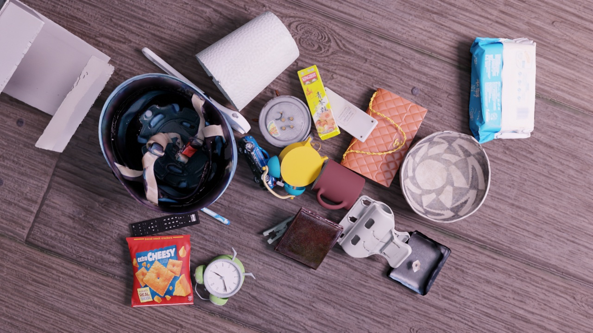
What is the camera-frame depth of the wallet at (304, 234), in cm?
85.3
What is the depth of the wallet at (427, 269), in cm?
87.7
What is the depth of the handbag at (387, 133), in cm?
85.5
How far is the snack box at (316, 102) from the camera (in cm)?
84.5
